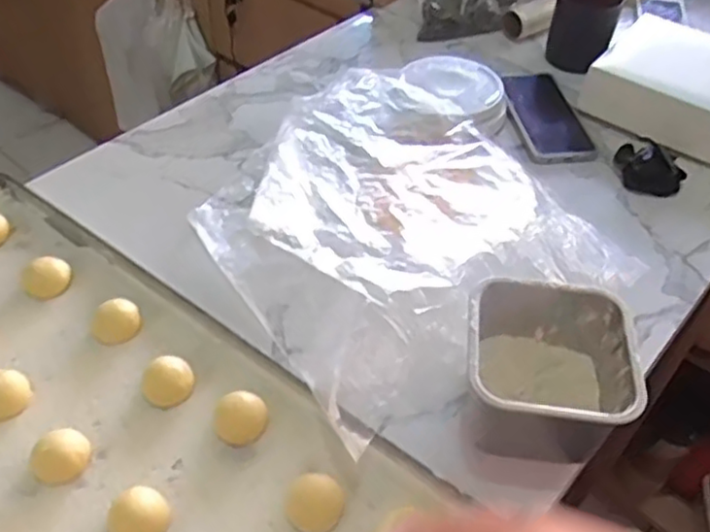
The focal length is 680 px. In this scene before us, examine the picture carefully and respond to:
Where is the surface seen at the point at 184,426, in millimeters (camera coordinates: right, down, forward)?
(-134, 126, 530)

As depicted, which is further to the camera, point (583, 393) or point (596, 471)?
point (596, 471)

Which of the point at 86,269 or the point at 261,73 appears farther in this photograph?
the point at 261,73

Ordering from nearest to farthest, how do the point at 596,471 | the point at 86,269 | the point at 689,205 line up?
the point at 86,269 → the point at 689,205 → the point at 596,471

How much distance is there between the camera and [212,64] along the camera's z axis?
4.494 feet

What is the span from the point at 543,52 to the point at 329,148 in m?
0.381

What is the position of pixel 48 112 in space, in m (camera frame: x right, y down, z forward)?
(-0.967, -0.485, 2.138)

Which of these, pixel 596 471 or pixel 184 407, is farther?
pixel 596 471

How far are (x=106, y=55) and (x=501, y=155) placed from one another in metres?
1.187

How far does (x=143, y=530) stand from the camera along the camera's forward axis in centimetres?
46.2

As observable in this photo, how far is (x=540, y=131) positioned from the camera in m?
0.796

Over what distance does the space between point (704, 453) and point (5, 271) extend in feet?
3.499

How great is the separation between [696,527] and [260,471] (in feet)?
3.288

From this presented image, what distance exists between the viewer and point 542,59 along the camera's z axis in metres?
0.917

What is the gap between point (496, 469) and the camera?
52.1 cm

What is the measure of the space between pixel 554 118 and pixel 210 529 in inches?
23.37

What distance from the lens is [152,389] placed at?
534 millimetres

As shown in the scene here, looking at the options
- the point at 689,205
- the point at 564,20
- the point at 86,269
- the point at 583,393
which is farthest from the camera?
the point at 564,20

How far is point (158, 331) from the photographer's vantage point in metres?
0.586

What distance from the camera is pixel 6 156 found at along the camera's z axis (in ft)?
6.561

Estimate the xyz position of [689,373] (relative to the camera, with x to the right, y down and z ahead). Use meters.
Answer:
(0.529, 0.170, 1.073)

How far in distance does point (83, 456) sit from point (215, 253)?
219 millimetres

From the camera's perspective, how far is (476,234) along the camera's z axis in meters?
0.602
